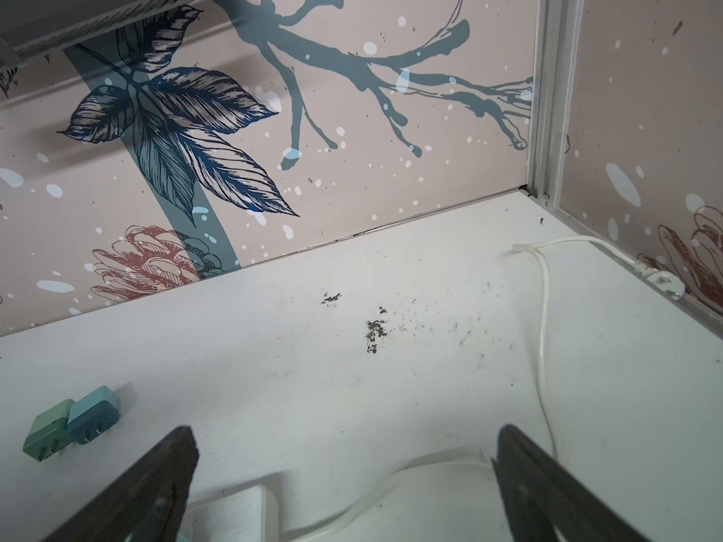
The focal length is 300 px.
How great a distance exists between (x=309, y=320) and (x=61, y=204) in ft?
1.615

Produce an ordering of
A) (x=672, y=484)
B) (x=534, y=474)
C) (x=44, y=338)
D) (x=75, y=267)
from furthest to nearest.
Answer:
(x=75, y=267)
(x=44, y=338)
(x=672, y=484)
(x=534, y=474)

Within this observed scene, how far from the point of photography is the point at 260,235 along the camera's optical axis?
22.31 inches

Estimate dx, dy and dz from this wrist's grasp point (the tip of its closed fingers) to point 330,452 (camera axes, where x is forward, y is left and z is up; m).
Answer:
(0.171, 0.022, -0.099)

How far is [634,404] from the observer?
0.804 feet

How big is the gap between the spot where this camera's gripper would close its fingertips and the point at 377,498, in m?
0.177

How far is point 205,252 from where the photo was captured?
57.2cm

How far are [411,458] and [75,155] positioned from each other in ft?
2.065

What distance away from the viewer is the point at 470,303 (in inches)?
14.12

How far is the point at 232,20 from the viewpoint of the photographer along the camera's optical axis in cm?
40.2

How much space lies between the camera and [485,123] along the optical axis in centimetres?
50.2

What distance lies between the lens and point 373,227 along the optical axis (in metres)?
0.581

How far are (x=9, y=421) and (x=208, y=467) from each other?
0.344 m

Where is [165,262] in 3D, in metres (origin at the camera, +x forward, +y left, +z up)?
(0.573, 0.384, 0.016)

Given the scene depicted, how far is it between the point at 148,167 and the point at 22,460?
0.398m

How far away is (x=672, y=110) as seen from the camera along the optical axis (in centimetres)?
31.5

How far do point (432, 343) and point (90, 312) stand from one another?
63.4 cm

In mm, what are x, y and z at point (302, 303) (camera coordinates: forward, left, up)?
(428, 84, -43)

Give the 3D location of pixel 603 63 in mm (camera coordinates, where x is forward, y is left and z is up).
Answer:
(380, -292, 237)

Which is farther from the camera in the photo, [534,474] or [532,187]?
[532,187]

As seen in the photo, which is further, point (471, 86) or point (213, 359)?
point (471, 86)

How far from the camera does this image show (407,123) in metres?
0.492

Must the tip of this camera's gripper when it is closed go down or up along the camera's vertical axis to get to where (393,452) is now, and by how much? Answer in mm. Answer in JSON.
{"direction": "down", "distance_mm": 91}

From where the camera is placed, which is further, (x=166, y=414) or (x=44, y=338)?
(x=44, y=338)

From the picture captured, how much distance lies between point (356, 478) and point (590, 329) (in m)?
0.249

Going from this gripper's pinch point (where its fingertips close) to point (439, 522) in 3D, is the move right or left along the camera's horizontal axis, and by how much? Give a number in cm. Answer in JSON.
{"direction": "right", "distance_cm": 5.9}

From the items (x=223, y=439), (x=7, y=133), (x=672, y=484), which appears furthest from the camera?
(x=7, y=133)
